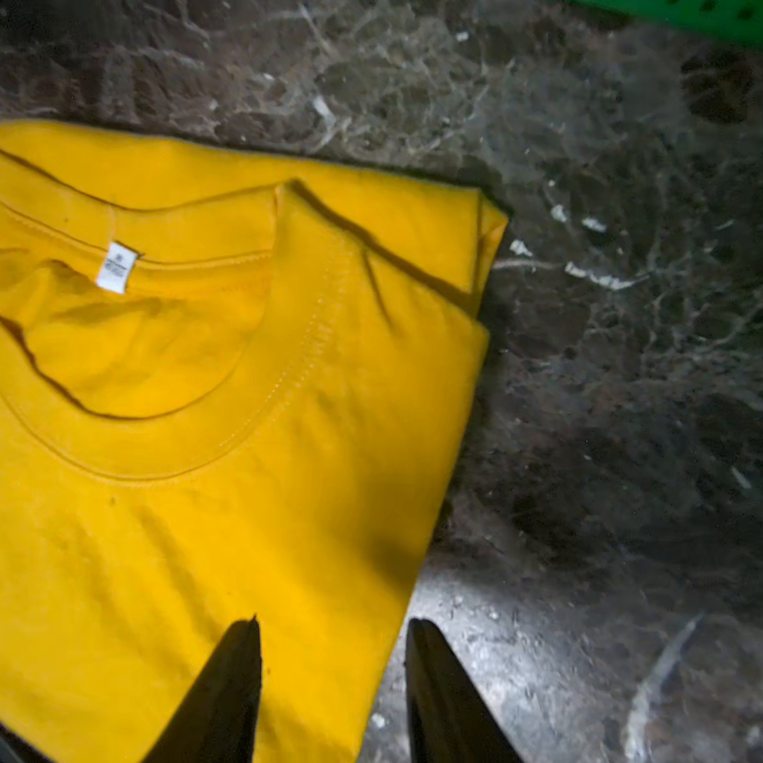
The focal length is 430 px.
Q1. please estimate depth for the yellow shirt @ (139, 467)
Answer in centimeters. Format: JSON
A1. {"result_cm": 15.5}

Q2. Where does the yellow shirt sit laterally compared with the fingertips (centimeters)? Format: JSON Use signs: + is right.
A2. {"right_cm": -6.9}

